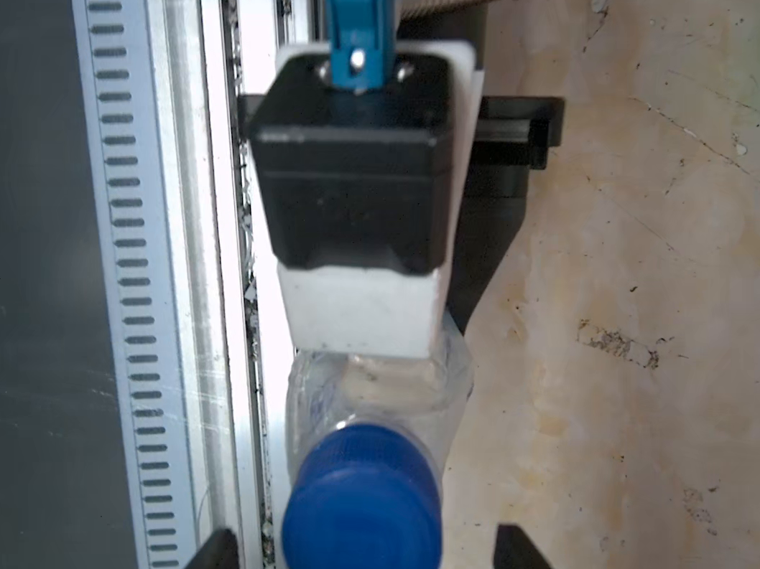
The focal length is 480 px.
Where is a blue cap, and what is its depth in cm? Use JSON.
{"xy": [360, 527], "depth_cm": 9.2}
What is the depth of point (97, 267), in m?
0.289
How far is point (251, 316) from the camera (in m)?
0.302
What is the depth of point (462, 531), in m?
0.323
